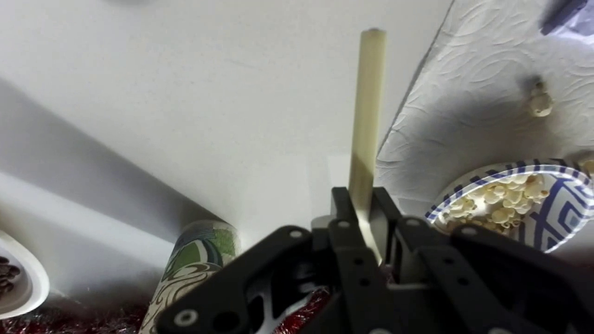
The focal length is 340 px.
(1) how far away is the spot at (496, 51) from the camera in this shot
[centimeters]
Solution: That's 22.4 centimeters.
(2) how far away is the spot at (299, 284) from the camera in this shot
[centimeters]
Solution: That's 12.2 centimeters.
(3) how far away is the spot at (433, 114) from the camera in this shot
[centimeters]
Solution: That's 25.3 centimeters.
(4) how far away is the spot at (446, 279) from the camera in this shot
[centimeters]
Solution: That's 9.0 centimeters.
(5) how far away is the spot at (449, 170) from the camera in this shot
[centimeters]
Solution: That's 29.1 centimeters.
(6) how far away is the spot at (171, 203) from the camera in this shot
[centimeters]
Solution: That's 30.1 centimeters.
